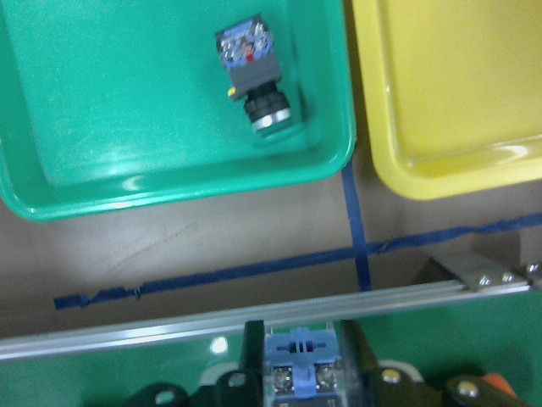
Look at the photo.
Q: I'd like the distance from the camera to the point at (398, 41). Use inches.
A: 11.1 inches
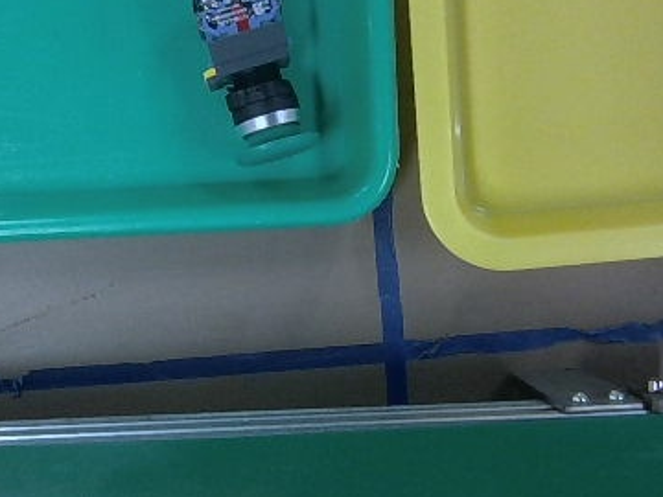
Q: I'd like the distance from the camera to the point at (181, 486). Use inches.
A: 13.0 inches
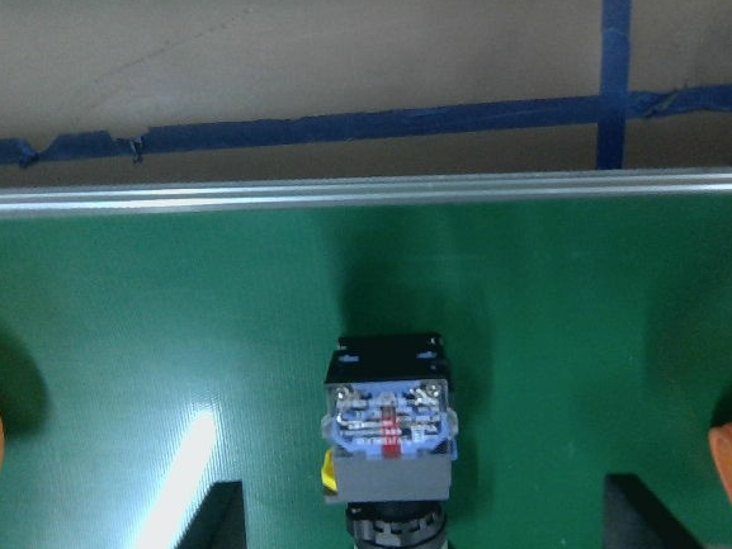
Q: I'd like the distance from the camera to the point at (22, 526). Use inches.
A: 8.2 inches
